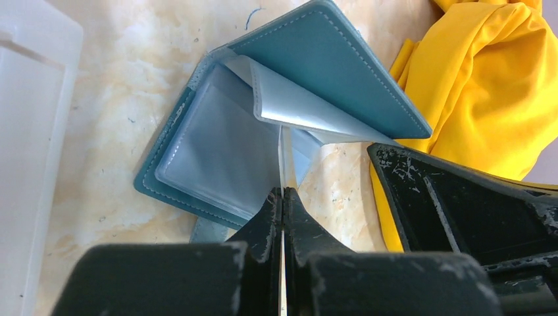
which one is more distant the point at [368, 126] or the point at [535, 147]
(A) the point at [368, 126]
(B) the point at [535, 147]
B
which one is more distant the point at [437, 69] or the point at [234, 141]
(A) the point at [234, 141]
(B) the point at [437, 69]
B
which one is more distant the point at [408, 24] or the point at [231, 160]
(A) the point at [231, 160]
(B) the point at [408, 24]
B
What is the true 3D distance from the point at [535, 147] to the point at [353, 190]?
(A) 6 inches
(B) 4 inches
A
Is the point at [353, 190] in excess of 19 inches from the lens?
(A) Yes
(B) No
B
